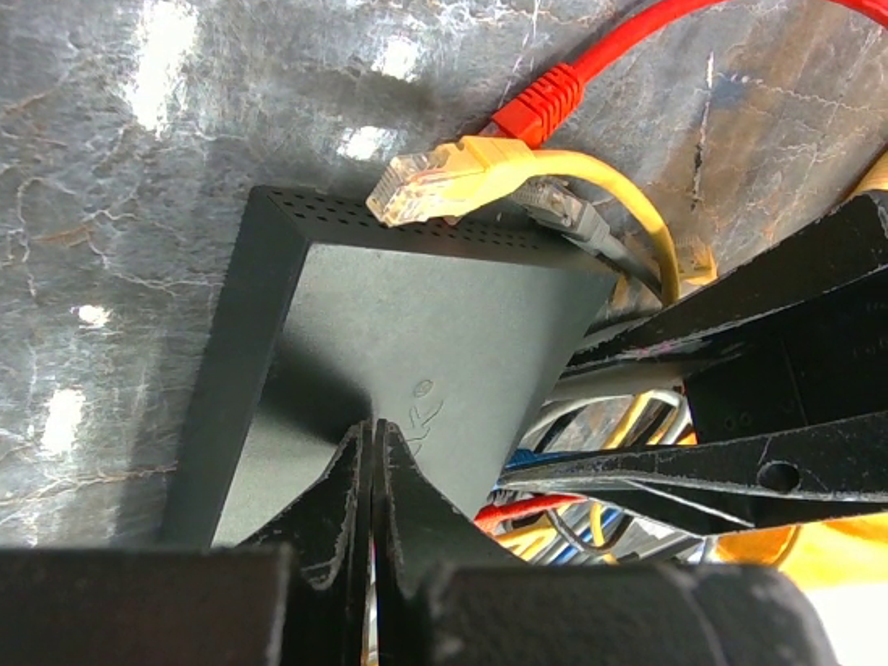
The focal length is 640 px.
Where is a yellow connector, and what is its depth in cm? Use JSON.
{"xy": [452, 180], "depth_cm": 12.7}
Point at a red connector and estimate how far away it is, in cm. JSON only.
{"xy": [534, 115], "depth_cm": 14.4}
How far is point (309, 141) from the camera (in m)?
0.13
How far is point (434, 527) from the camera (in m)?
0.09
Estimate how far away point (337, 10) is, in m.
0.11
